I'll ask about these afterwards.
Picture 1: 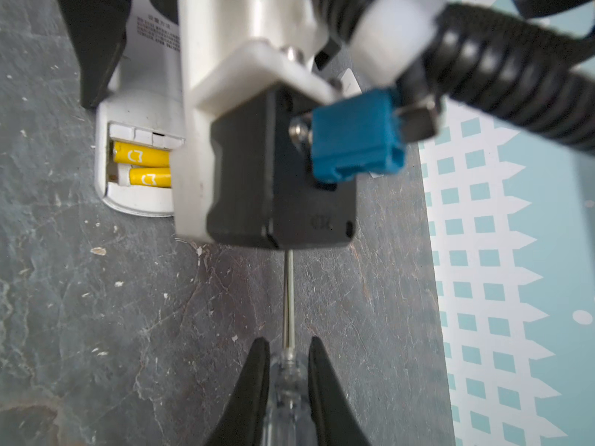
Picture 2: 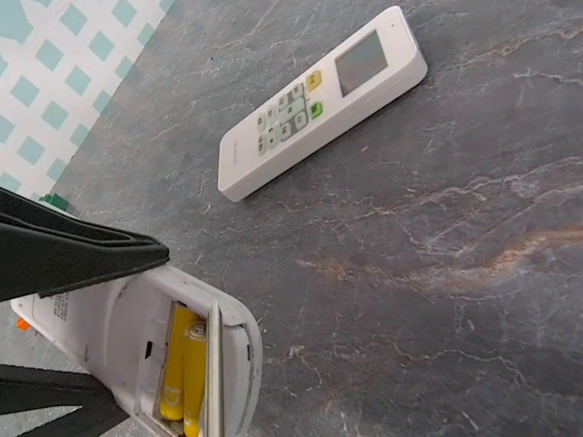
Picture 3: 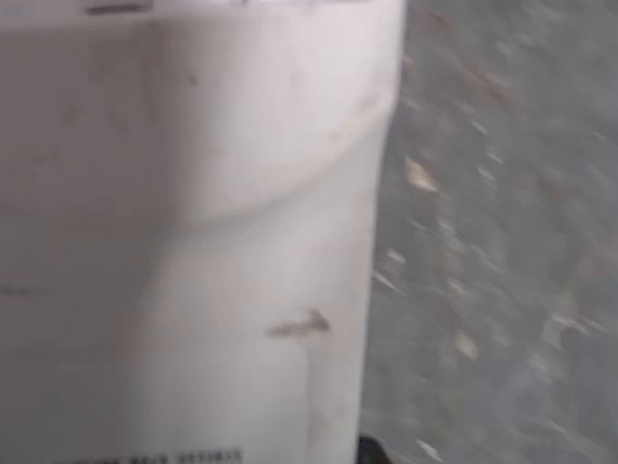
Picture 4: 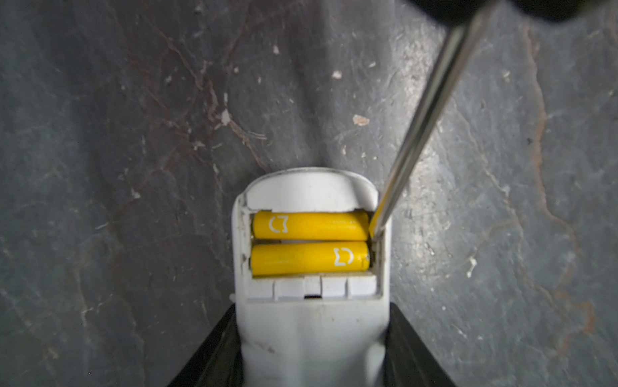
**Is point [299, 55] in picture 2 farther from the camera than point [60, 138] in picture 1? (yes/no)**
yes

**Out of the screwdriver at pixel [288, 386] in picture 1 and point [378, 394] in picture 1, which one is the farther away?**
point [378, 394] in picture 1

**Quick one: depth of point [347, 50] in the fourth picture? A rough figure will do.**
87 mm

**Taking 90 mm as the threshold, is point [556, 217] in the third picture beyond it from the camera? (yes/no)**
yes

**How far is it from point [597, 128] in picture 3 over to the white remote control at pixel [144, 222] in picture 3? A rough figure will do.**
144 mm

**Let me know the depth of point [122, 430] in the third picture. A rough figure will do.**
74 mm

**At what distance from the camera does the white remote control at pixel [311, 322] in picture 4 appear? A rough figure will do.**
78 mm

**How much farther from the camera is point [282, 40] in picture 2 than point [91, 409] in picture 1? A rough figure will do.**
271 mm

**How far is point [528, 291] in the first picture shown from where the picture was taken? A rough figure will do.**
461 mm

